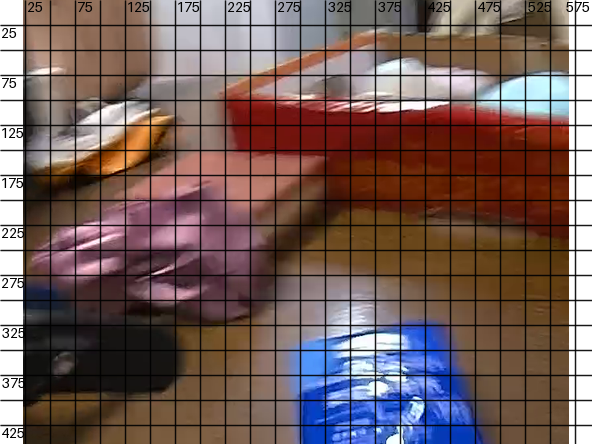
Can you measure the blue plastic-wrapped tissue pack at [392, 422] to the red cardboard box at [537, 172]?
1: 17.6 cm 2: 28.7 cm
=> 1
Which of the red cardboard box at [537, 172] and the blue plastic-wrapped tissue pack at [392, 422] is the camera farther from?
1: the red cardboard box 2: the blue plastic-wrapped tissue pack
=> 1
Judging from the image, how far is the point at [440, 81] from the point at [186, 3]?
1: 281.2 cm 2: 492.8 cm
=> 1
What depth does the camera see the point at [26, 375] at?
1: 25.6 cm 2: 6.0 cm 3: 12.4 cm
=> 3
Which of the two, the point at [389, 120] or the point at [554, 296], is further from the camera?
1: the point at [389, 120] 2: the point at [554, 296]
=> 1
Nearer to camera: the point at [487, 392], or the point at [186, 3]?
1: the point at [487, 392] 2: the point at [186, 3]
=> 1
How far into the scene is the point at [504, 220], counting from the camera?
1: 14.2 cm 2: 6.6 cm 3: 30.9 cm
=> 3
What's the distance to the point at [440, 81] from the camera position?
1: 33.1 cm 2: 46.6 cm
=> 2
